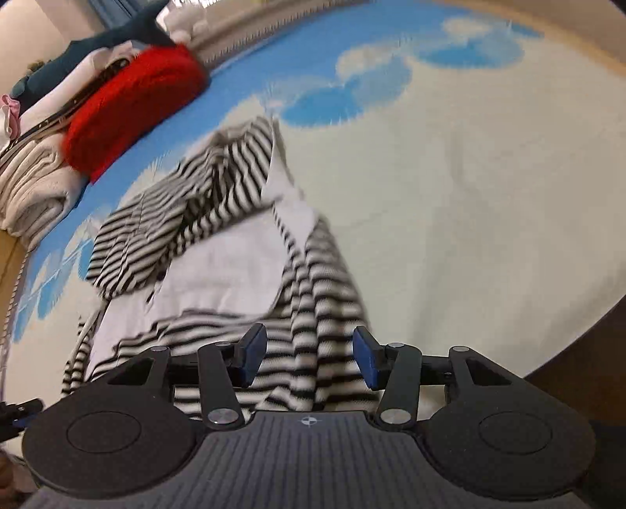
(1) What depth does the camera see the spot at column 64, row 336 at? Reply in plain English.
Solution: It's about 45.9 cm away.
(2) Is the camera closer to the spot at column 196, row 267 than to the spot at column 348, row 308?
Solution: no
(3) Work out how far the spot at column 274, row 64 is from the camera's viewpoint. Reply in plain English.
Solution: It's 68.4 cm away.
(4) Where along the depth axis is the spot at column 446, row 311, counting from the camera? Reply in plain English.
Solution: It's 22.0 cm away.
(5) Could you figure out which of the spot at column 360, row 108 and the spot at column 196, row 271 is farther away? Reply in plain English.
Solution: That would be the spot at column 360, row 108.
